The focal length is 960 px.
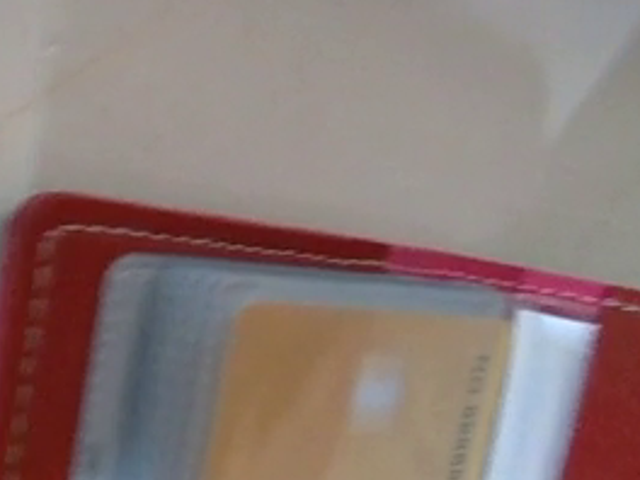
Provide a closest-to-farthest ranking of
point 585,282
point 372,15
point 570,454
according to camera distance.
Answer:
point 372,15 < point 570,454 < point 585,282

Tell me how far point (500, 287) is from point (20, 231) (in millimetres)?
87

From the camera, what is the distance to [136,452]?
9.5 cm

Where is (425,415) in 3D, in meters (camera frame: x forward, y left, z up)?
(0.112, -0.012, -0.020)

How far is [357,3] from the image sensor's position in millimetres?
123

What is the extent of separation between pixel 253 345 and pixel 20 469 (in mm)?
27

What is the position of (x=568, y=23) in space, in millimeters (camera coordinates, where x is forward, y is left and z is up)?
(157, -37, 33)

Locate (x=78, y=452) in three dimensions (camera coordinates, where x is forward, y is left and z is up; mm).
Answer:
(96, 25, -22)

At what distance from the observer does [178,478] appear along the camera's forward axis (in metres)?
0.093

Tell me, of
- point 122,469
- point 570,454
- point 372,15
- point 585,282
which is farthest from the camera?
point 585,282

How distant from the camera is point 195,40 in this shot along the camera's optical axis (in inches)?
4.15

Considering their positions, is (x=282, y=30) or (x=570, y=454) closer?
(x=282, y=30)

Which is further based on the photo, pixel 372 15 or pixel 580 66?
pixel 580 66

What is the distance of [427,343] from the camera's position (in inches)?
4.31

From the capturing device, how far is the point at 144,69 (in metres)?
0.101

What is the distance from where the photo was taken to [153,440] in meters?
0.094

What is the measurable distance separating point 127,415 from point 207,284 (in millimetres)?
16

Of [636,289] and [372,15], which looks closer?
[372,15]

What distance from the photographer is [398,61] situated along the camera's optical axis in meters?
0.130

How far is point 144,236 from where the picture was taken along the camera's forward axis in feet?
0.333
